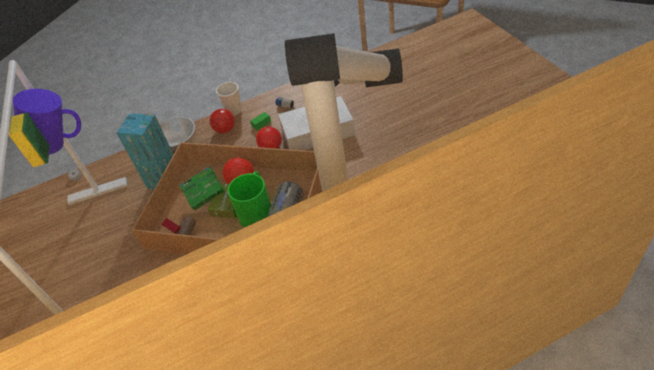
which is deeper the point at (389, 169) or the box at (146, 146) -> the box at (146, 146)
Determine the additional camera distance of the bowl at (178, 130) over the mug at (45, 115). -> 50 centimetres
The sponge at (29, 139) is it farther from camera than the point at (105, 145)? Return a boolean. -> false
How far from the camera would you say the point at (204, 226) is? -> 137 centimetres
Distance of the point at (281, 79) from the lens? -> 293 centimetres
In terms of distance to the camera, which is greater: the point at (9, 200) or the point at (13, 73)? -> the point at (9, 200)
